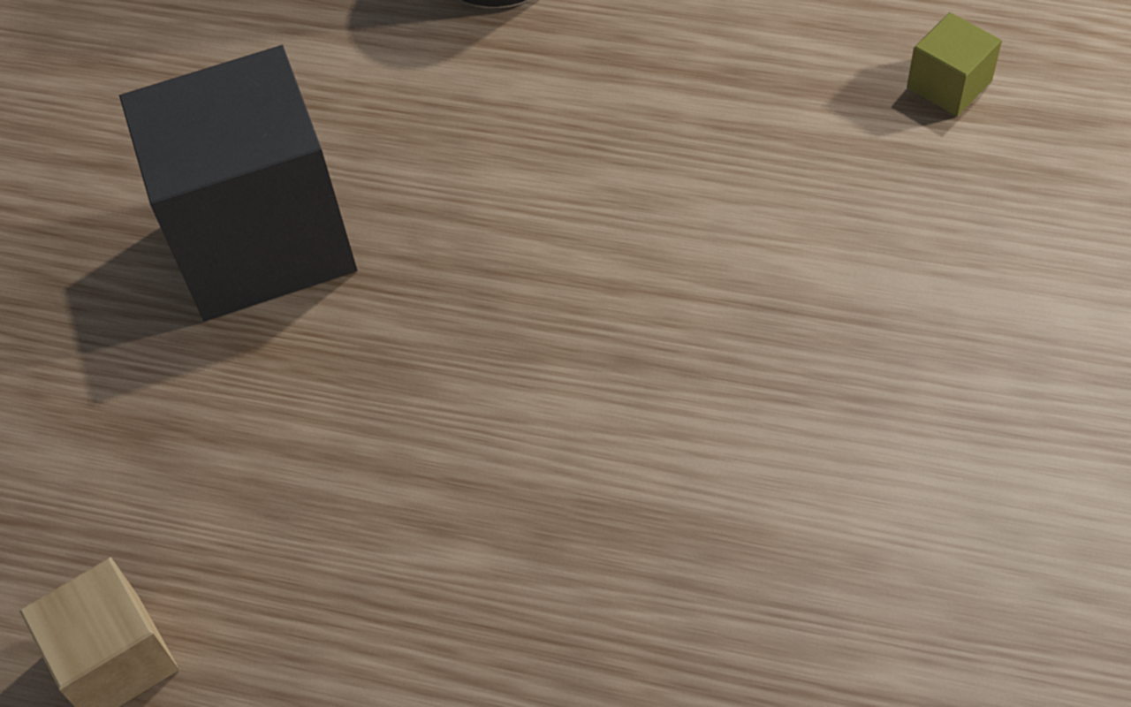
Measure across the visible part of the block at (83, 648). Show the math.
Actual size ~ 4.4 cm
Endpoints: (49, 669), (146, 613)
Apparent size = sqrt((146 - 49)**2 + (669 - 613)**2) = 112 px
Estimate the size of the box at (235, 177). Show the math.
Actual size ~ 11.8 cm
Endpoints: (202, 69), (273, 297)
Apparent size = sqrt((273 - 202)**2 + (297 - 69)**2) = 239 px
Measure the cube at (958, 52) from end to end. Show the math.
Actual size ~ 4.4 cm
Endpoints: (931, 101), (974, 25)
Apparent size = sqrt((974 - 931)**2 + (101 - 25)**2) = 87 px
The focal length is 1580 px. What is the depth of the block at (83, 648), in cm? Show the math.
Distance = focal length * actual size / apparent size = 1580 * 4.4 / 112 = 62.1 cm
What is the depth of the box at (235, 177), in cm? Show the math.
Distance = focal length * actual size / apparent size = 1580 * 11.8 / 239 = 78.0 cm
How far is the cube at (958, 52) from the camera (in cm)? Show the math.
Distance = focal length * actual size / apparent size = 1580 * 4.4 / 87 = 79.9 cm
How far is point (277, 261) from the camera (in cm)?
77.7
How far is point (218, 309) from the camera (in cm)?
79.1
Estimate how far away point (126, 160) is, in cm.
85.6
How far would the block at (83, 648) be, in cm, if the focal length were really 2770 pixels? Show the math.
Distance = focal length * actual size / apparent size = 2770 * 4.4 / 112 = 108.8 cm
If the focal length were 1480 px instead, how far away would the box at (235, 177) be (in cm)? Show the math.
Distance = focal length * actual size / apparent size = 1480 * 11.8 / 239 = 73.1 cm
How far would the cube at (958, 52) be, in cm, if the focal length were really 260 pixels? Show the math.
Distance = focal length * actual size / apparent size = 260 * 4.4 / 87 = 13.1 cm
